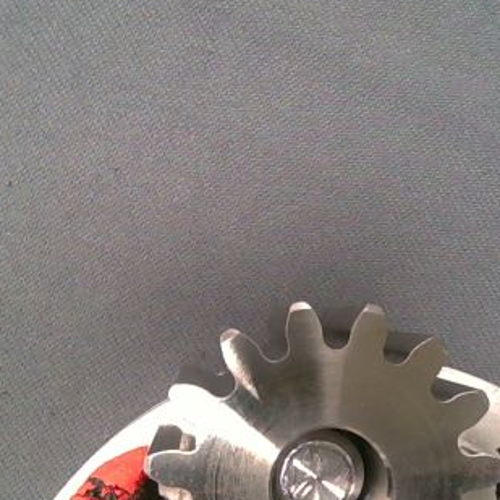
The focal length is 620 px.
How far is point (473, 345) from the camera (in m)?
0.138
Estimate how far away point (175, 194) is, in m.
0.130
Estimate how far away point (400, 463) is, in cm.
8.4
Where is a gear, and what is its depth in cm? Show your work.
Position in the image: (319, 478)
Endpoints: (157, 481), (474, 489)
Apparent size = √((474 − 157)² + (489 − 481)²) = 317 px
True size ≈ 4.3 cm
Distance from the camera = focal length × true size / apparent size = 620 × 4.3 / 317 = 8.4 cm
